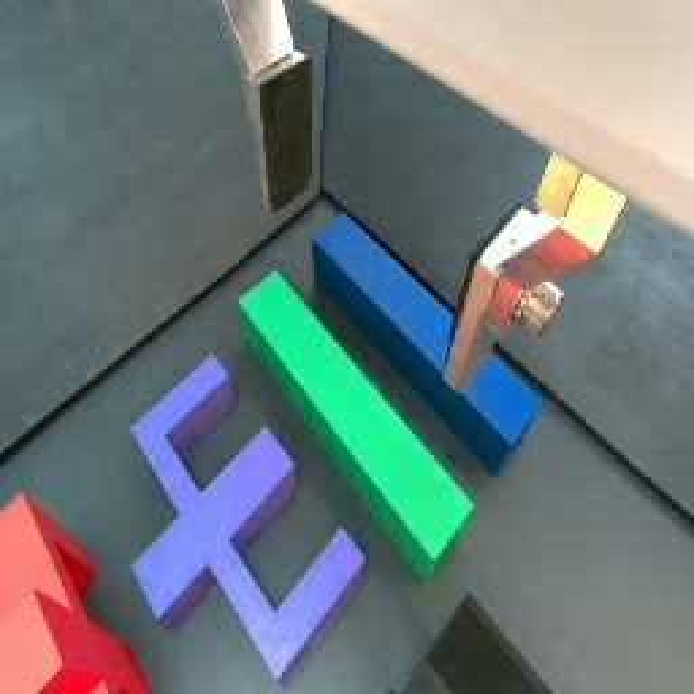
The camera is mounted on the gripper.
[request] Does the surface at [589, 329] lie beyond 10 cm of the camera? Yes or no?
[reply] yes
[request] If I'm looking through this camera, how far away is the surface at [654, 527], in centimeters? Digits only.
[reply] 28.3
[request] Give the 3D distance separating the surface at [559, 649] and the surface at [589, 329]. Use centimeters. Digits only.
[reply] 16.4
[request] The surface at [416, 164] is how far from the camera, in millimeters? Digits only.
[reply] 381
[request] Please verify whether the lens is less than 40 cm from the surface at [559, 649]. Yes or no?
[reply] yes
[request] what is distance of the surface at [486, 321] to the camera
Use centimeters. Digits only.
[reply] 12.3
